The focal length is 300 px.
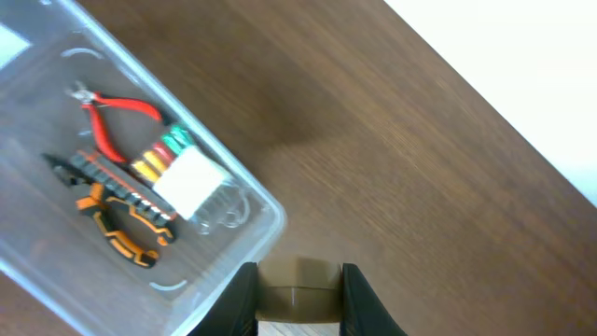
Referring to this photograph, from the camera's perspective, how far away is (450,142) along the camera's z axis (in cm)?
41.7

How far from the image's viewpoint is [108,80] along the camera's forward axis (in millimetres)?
341

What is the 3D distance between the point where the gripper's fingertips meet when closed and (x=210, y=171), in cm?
25.1

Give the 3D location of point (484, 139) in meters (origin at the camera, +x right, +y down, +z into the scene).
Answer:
(0.268, -0.039, 0.427)

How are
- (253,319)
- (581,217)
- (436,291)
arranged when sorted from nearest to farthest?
(253,319) < (436,291) < (581,217)

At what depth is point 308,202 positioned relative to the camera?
37.8 centimetres

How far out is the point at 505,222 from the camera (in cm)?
42.8

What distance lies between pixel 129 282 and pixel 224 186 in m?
0.15

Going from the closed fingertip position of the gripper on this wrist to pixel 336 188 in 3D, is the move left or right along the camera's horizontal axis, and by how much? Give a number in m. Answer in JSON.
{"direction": "right", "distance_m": 0.052}

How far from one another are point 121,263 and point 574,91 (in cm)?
53.7

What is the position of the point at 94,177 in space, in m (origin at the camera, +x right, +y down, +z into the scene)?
(-0.214, 0.012, 0.320)

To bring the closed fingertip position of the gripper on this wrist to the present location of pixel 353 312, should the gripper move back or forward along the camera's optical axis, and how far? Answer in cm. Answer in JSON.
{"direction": "back", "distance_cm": 2.9}

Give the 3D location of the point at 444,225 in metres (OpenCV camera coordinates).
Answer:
(0.202, 0.080, 0.410)

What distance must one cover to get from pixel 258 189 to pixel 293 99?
119 mm

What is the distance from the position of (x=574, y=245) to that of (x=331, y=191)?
38.6 centimetres

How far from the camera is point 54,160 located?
1.070ft

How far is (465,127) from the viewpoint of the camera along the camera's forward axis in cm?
42.2

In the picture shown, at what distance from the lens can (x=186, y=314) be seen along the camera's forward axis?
347mm

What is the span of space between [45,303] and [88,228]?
89mm

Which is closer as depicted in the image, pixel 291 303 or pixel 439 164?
pixel 291 303

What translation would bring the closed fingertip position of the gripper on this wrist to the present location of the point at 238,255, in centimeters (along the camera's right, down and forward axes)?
(-6.8, 7.0, 26.5)

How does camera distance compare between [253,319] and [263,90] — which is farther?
[263,90]

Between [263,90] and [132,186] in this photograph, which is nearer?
[132,186]

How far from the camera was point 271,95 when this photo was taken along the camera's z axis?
37.4cm

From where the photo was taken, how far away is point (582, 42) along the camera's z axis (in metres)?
0.29

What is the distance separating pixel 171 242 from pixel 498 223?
1.432 ft

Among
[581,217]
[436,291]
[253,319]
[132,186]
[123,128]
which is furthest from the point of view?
[581,217]
